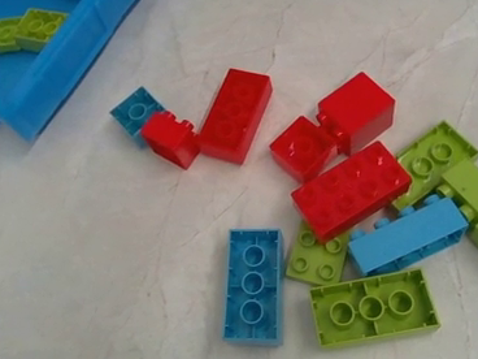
### How far apart sideways are the gripper tips and the blue brick located at (131, 113), and in what direction (mm)?
74 mm to the left, more or less.

### How deep is the blue brick located at (131, 113) relative to the fingertips, in the gripper's pointing direction (mm)?
Roughly 272 mm ahead of the tips.

### From the fingertips, how far forward (along the gripper axis) is the red lego located at (368, 181) (mm)?
I'd say 185 mm.

### Is the blue lego located at (256, 250) less than 300 mm from the gripper's fingertips? Return a boolean.
True

